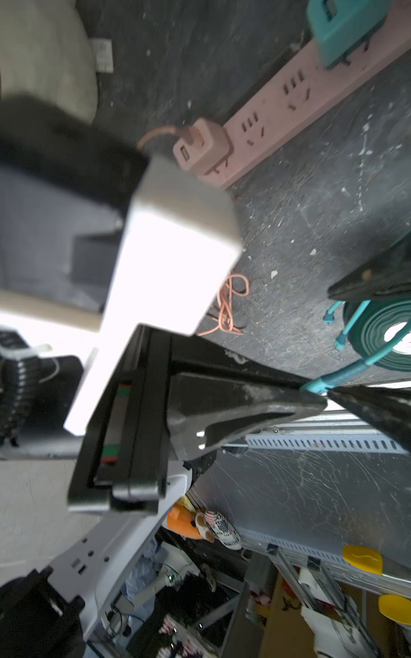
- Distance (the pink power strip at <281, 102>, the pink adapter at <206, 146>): 75 mm
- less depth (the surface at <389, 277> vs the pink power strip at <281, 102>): the surface at <389, 277>
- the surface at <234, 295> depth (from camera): 360 mm
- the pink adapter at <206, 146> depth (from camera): 219 mm
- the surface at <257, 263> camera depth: 321 mm
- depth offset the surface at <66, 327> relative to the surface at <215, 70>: -194 mm
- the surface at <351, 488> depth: 432 mm
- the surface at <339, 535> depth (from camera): 513 mm
